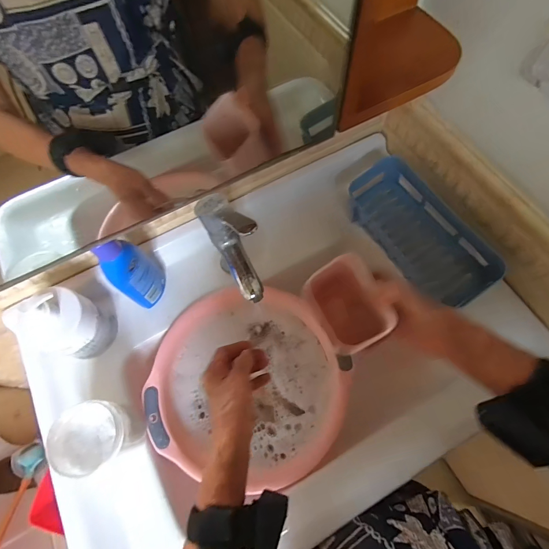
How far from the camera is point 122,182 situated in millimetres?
475

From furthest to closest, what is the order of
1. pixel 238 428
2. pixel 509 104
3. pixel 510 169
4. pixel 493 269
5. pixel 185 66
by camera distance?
pixel 185 66 → pixel 493 269 → pixel 510 169 → pixel 509 104 → pixel 238 428

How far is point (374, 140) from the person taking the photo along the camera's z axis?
2.067 feet

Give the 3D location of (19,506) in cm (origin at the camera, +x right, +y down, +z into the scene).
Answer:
(-68.8, 62.7, 88.9)

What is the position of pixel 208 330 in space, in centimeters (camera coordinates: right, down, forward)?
(-11.2, 9.6, 56.2)

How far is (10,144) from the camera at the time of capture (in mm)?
509

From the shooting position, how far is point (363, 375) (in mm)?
491

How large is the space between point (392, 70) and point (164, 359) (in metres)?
0.531

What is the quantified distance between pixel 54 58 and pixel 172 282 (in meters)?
0.376

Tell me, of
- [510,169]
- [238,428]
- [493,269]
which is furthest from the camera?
[493,269]

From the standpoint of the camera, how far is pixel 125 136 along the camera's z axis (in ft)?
2.072

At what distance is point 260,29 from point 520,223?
507 millimetres

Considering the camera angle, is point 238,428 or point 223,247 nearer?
point 238,428

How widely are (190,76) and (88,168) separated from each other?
34.4cm

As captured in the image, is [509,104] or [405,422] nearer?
[509,104]

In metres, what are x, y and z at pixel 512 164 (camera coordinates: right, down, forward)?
(0.313, -0.144, 0.434)

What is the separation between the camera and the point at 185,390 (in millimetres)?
515

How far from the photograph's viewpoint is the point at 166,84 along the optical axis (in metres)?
0.643

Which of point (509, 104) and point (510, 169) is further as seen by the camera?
point (510, 169)

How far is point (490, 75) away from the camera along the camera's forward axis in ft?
1.308

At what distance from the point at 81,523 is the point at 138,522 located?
7.2cm

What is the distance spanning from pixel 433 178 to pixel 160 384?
0.561 metres

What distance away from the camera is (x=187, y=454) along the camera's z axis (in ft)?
1.541
